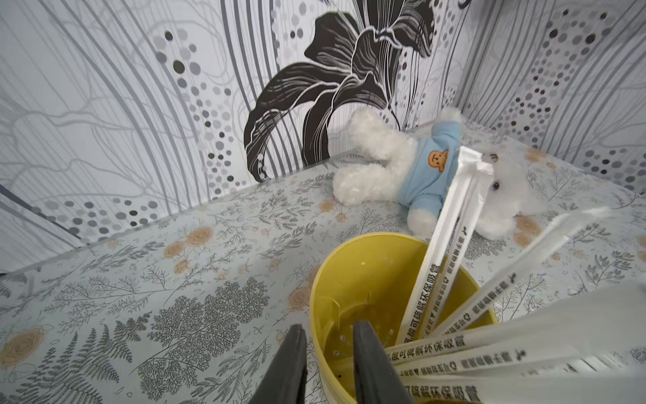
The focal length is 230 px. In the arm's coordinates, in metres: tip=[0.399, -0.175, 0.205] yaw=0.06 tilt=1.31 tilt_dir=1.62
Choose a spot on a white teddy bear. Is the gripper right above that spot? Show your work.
White teddy bear: at (419, 168)
Going straight down, the gripper lands: below the image
Gap right in the image: about 0.155 m
Gap up in the image: about 0.278 m
Image right, in the arm's axes = (cos(yaw), sin(yaw)) = (cos(0.06), sin(0.06)) = (0.998, 0.060)
Image up, in the arm's axes = (-sin(yaw), cos(yaw)) = (-0.060, 0.998)
Move = gap right * image right + gap up * image up = 0.155 * (0.998, 0.060) + 0.278 * (-0.060, 0.998) = (0.138, 0.287) m
New position = tip + move = (0.399, -0.175) + (0.138, 0.287) = (0.537, 0.112) m
Distance to move = sqrt(0.138^2 + 0.287^2) = 0.318 m
Lined up (within 0.02 m)? 0.318 >= 0.02, so no
